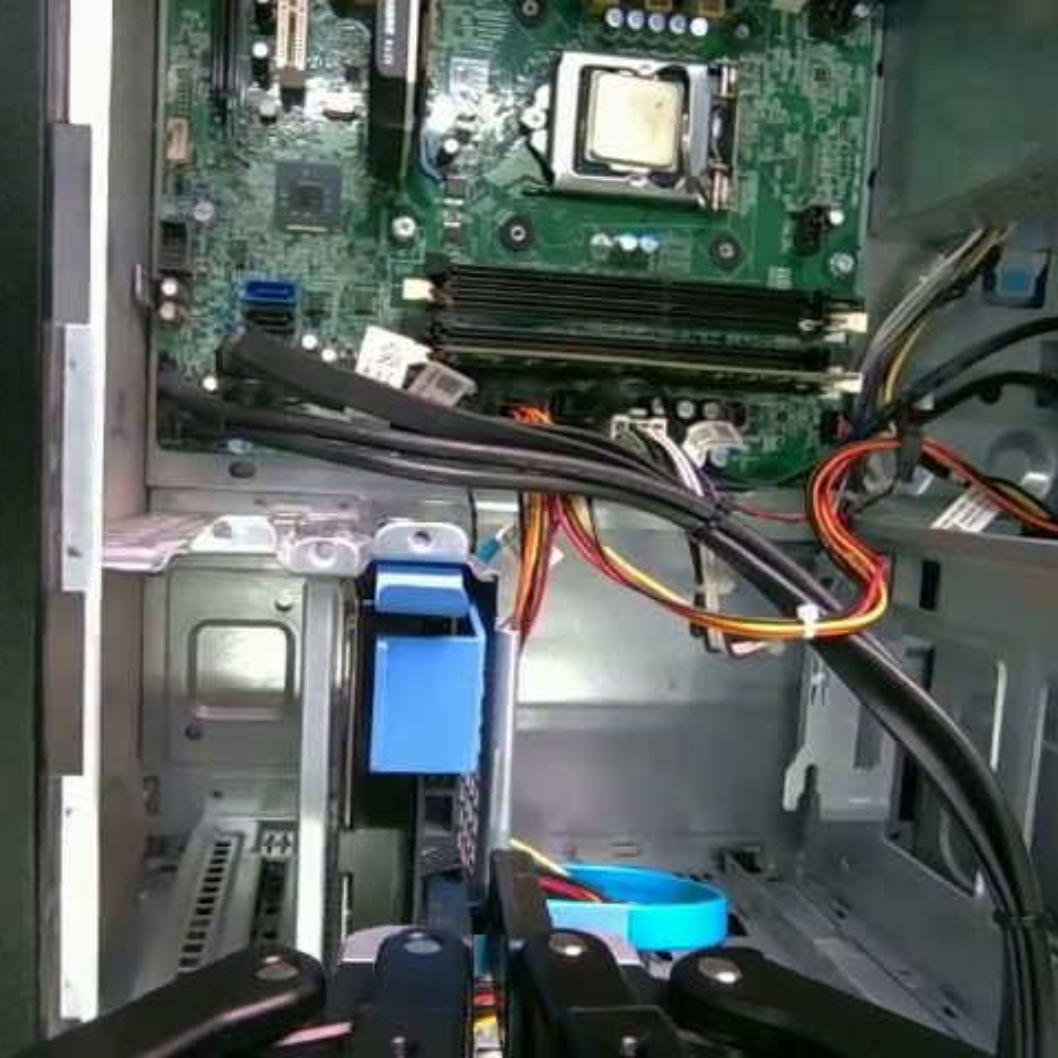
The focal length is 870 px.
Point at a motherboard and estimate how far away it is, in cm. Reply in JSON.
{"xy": [580, 203], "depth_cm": 30.0}
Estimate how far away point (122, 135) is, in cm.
24.9
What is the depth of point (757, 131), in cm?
30.5
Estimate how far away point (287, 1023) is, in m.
0.097
